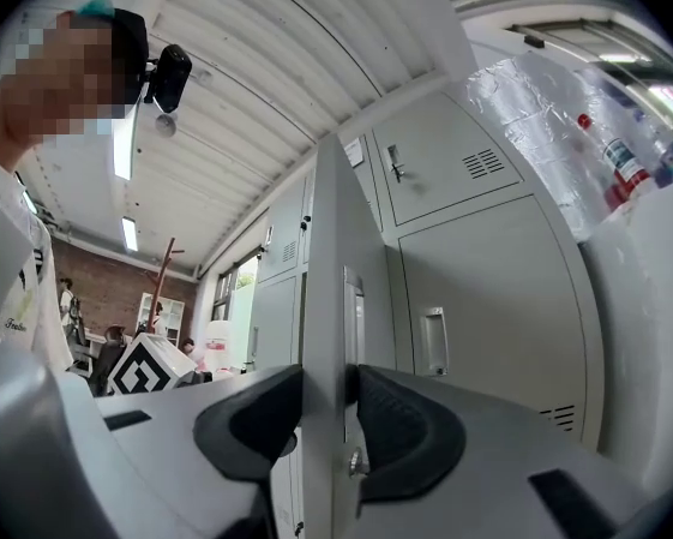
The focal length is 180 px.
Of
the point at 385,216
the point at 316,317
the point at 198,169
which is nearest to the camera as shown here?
the point at 316,317

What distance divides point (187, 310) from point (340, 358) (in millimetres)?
4962

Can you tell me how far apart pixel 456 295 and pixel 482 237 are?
107mm

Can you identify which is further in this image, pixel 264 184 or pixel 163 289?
pixel 163 289

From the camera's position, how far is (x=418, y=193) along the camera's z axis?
35.2 centimetres

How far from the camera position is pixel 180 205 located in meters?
2.050

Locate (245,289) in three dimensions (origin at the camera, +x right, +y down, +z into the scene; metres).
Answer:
(-1.509, 0.331, 2.780)

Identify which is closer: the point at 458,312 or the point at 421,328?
the point at 458,312

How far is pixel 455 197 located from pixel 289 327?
50.5 centimetres

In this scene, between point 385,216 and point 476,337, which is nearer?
point 476,337

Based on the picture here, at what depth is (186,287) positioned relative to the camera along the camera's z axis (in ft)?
11.685

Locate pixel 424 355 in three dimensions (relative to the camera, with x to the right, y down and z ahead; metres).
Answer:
(0.140, 0.136, 0.256)

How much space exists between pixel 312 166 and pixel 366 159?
1.304 m

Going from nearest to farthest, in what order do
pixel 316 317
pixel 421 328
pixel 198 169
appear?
1. pixel 316 317
2. pixel 421 328
3. pixel 198 169

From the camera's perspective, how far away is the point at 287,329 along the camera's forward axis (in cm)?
49.4

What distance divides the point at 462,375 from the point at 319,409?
0.786 feet

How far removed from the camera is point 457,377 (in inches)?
8.39

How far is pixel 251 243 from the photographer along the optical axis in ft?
8.497

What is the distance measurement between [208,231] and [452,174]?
3404mm

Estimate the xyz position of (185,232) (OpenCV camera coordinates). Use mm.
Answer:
(-2657, -685, 2596)

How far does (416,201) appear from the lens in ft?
1.146

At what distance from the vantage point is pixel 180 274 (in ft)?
11.310

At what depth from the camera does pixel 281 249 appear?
2.163 ft
